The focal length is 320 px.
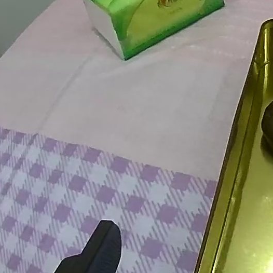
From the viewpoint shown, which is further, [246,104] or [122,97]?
[122,97]

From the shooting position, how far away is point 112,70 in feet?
1.048

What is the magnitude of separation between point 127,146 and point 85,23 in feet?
0.731

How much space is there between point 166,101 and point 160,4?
104 mm

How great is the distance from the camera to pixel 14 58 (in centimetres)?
41.0

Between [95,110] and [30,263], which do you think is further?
[95,110]

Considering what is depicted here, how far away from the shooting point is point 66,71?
1.136 feet

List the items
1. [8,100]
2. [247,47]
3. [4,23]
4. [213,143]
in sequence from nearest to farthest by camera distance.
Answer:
[213,143] < [247,47] < [8,100] < [4,23]

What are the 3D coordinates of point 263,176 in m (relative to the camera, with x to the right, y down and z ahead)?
(0.085, 0.027, 0.203)

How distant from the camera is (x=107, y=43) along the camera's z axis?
354mm

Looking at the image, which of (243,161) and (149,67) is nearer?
(243,161)

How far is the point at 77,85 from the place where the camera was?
324 millimetres

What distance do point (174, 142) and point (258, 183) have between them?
7.3cm

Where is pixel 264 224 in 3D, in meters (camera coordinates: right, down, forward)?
(0.079, 0.056, 0.184)

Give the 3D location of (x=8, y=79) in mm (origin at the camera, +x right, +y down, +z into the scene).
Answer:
(-164, -71, 380)

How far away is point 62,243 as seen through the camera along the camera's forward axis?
0.727 ft

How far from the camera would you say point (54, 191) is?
25.2cm

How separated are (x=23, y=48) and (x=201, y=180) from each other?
12.84 inches

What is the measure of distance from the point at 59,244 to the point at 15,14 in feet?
2.550

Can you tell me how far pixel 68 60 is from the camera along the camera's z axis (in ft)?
1.176

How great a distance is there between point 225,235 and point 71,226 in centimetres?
11.2

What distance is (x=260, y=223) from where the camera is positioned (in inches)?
7.29

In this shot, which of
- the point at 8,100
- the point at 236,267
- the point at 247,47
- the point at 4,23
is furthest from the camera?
the point at 4,23
